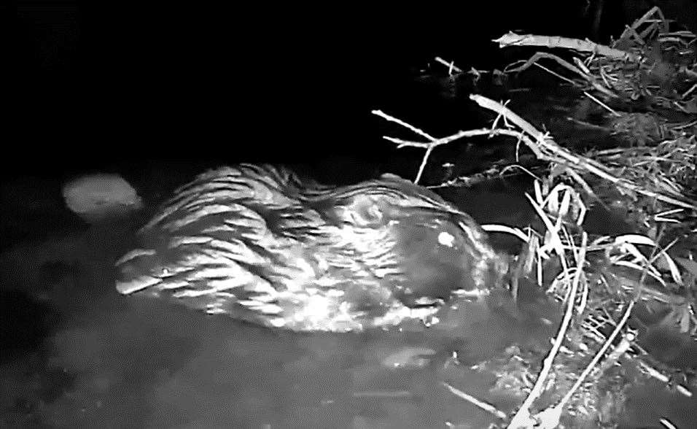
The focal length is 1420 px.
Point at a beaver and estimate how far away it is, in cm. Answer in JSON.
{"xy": [308, 252], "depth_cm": 230.5}
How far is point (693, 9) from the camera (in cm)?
284.0
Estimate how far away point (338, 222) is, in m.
2.365
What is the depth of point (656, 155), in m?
2.599
